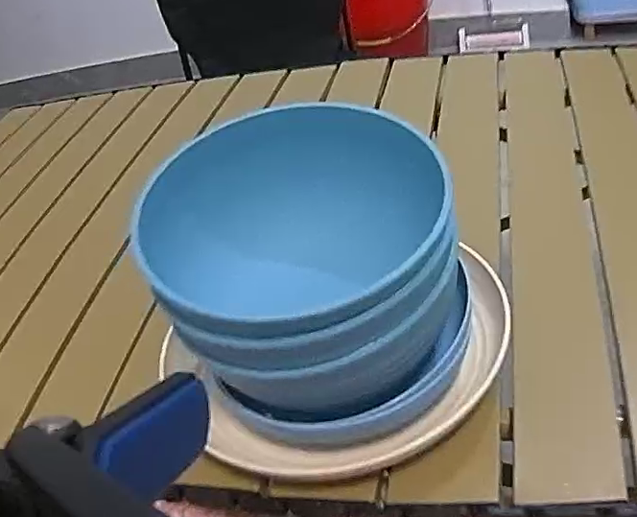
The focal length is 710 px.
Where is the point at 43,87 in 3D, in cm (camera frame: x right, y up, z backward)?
(-97.1, 56.8, -229.9)

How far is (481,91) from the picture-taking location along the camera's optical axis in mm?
614

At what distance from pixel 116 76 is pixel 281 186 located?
79.69 inches

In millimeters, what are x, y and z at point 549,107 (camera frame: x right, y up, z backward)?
(192, 127, -567)

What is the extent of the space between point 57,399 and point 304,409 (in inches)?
7.46

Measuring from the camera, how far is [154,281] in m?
0.282

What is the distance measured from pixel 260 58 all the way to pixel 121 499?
1.217 m

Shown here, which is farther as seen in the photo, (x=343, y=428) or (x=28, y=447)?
(x=343, y=428)

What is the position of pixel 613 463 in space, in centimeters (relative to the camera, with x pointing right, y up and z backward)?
(13.1, -9.6, -29.5)

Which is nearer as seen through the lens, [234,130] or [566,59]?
[234,130]

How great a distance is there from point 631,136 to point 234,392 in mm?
364

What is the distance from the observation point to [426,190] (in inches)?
12.77

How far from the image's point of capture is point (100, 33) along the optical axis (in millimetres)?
2135

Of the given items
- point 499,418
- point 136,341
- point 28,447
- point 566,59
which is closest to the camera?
point 28,447

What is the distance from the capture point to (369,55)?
168.4 cm

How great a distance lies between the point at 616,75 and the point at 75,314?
0.499 metres

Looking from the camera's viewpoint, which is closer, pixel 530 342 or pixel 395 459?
pixel 395 459

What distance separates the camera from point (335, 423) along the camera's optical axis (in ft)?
1.012

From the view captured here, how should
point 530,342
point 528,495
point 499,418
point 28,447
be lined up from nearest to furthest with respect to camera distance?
1. point 28,447
2. point 528,495
3. point 499,418
4. point 530,342

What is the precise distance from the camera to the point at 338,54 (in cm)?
126.1

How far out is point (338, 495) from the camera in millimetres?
319

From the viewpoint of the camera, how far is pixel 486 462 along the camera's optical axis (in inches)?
12.32

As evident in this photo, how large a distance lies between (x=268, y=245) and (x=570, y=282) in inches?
6.89
